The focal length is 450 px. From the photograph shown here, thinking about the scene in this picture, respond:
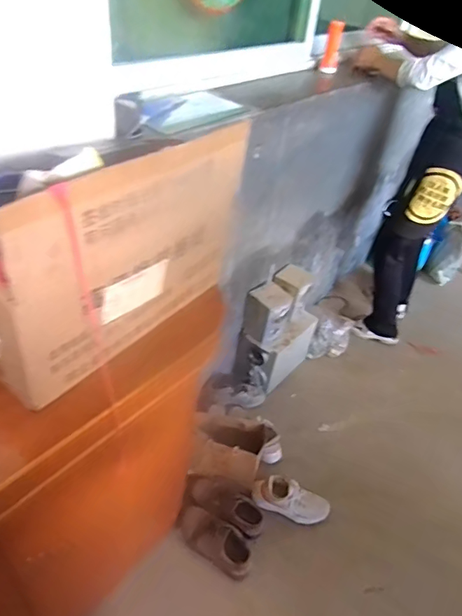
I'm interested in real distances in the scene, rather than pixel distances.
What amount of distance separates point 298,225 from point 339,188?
298 millimetres

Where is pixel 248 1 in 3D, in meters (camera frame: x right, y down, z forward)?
(0.066, -1.170, 1.704)

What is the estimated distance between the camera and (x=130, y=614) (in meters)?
1.23

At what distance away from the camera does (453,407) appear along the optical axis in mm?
2118

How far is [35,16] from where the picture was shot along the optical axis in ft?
2.09

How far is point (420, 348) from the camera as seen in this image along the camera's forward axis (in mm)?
2487

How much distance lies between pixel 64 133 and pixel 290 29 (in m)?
1.21

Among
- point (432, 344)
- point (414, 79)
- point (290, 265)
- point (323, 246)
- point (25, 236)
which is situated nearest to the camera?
point (25, 236)

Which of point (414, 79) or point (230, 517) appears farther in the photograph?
point (414, 79)

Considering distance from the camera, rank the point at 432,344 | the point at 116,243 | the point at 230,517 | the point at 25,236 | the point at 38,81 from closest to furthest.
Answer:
the point at 25,236 < the point at 116,243 < the point at 38,81 < the point at 230,517 < the point at 432,344

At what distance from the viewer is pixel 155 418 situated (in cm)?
83.9

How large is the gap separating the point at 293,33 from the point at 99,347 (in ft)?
4.73

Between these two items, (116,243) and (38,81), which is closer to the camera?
(116,243)

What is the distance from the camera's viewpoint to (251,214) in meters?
1.44

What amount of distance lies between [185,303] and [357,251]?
2.01m

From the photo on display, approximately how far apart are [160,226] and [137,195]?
83 millimetres

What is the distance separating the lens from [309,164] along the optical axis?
1.58m

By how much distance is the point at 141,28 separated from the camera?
1160 millimetres

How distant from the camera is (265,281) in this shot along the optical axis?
174.7cm

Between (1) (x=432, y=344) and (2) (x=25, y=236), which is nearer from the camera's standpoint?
(2) (x=25, y=236)

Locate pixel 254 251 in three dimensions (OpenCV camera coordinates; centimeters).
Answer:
(8.4, -20.1, 158.9)

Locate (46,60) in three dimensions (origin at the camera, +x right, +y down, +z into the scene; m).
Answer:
(-0.284, -0.381, 0.686)

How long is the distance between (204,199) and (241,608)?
115.4 centimetres
